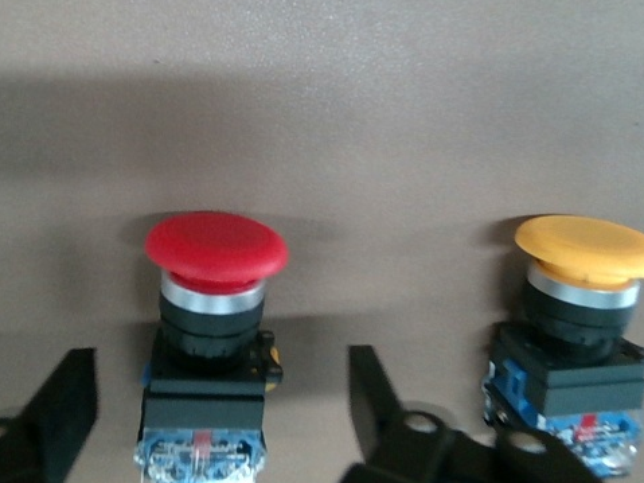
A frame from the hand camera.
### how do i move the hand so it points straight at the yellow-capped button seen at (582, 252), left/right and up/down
4.0 inches to the right, 1.6 inches up

